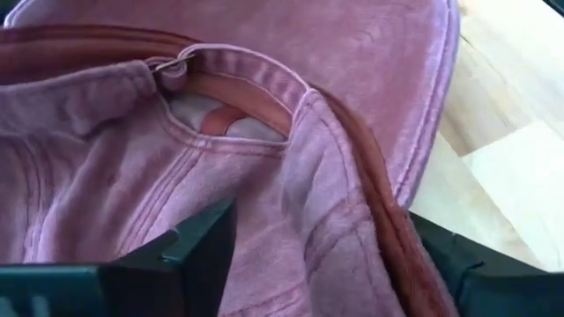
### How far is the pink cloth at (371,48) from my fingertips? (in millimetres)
Roughly 81 millimetres.

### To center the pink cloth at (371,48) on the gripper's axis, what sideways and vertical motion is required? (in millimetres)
Right: 30 millimetres; up: 59 millimetres.

